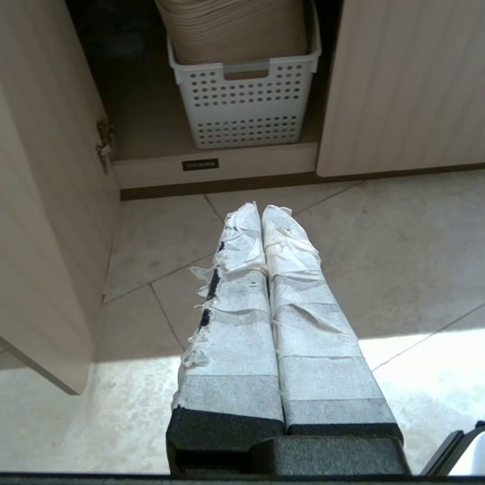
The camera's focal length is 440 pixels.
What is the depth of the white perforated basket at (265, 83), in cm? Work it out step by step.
Actual size ≈ 23.6 cm
Edges: (184, 103), (315, 72)
Size in the image = √((315 − 184)² + (103 − 72)²) = 135 px
Depth = focal length × actual size / size in the image = 440 × 23.6 / 135 = 76.9 cm
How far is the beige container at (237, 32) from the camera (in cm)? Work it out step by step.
Actual size ≈ 24.1 cm
Edges: (167, 32), (306, 32)
Size in the image = 306 − 167 = 139 px
Depth = focal length × actual size / size in the image = 440 × 24.1 / 139 = 76.3 cm
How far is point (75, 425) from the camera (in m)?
0.696
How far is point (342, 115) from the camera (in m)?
0.740
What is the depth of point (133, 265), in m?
0.850
